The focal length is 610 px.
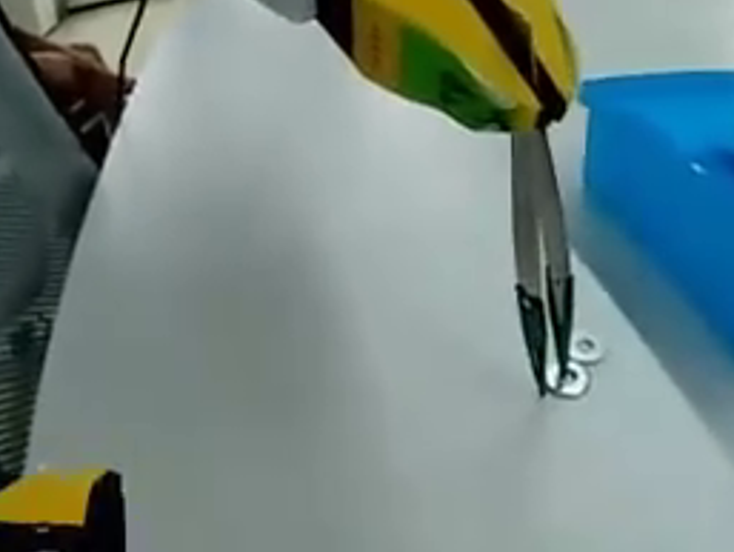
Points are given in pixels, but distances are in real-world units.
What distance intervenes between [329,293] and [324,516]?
0.10 meters

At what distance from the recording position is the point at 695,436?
0.17 meters

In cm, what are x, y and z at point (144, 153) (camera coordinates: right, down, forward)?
(-13.9, -7.1, 35.0)

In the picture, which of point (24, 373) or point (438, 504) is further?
point (24, 373)

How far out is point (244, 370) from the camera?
0.21 m

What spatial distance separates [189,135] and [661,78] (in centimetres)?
27.6

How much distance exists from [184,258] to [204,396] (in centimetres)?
8.2

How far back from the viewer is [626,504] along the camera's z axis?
0.498 ft

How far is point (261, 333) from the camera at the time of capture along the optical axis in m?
0.22

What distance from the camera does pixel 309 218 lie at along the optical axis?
27.9 cm

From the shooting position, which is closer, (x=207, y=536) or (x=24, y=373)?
(x=207, y=536)

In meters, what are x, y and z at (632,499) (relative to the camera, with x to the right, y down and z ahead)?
(0.073, 0.066, 0.153)

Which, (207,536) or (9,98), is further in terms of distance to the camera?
(9,98)

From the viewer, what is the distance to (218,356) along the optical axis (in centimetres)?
21.4

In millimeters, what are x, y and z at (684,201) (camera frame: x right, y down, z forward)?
(118, -26, 203)

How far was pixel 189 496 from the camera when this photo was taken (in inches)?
6.64

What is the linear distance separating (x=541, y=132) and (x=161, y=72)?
16.60 inches

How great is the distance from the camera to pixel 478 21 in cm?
12.2

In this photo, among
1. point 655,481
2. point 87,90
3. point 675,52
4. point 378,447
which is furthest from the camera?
point 87,90

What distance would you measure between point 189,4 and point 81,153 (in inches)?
16.99

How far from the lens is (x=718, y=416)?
16.9cm

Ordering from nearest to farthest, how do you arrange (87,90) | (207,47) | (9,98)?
(9,98), (207,47), (87,90)

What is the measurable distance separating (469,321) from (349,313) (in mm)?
45
